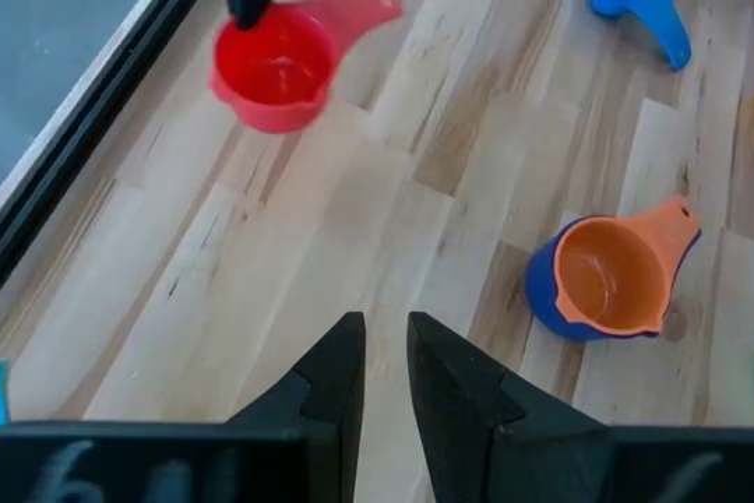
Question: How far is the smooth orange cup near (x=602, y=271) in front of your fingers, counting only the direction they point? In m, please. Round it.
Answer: 0.23 meters.

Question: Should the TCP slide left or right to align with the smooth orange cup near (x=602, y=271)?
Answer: Right.

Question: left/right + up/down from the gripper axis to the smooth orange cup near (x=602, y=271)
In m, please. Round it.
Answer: 0.19 meters right, then 0.08 meters down.

